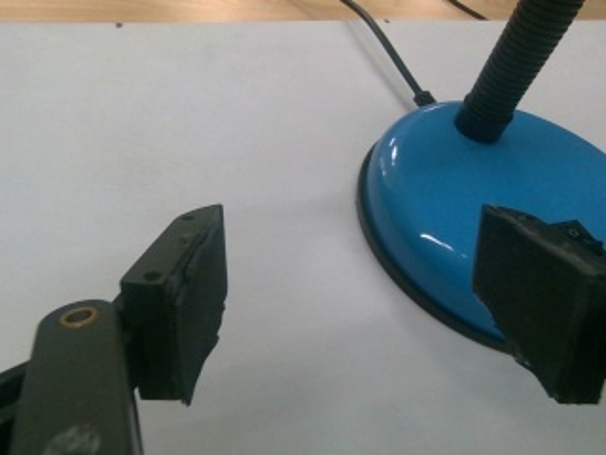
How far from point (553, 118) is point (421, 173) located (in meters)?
0.16

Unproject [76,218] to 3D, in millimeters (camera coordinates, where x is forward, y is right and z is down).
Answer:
(165, -90, -3)

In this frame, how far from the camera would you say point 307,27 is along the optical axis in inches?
11.98

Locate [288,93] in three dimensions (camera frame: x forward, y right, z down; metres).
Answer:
(0.244, -0.008, -0.079)

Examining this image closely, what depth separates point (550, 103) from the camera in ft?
0.92

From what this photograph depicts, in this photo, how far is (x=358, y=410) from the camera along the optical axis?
0.431ft

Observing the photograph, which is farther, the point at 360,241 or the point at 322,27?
the point at 322,27

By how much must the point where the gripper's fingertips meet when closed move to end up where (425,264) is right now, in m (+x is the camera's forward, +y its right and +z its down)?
(0.042, 0.034, 0.012)

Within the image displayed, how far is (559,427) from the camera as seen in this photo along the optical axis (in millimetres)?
136

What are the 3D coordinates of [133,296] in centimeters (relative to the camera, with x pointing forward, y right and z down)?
(6.8, -2.8, 1.1)

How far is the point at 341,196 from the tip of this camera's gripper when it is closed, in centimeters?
8.4

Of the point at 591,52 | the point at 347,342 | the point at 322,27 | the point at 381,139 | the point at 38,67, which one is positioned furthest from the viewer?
the point at 591,52

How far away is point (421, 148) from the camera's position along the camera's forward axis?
186 mm

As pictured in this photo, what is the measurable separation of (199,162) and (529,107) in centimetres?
22.2

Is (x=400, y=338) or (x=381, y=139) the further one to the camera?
(x=381, y=139)

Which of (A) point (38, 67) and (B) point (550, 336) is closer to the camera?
(B) point (550, 336)

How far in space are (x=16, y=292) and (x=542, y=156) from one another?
0.741 feet

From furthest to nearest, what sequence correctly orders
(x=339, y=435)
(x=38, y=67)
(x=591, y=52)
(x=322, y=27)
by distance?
(x=591, y=52) > (x=322, y=27) > (x=38, y=67) > (x=339, y=435)

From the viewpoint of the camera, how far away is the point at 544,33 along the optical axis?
0.529 ft

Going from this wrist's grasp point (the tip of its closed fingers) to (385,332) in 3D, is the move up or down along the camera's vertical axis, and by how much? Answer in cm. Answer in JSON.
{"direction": "down", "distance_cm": 3.7}

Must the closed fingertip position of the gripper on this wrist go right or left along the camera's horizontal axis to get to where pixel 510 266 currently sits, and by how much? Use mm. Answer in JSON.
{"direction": "right", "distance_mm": 34}

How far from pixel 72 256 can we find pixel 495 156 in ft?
0.60

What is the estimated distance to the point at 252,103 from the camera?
23.4cm

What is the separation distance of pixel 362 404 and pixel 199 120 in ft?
0.52

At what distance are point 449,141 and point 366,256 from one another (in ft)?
0.23

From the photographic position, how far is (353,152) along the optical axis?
0.712ft

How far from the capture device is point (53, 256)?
15.2 cm
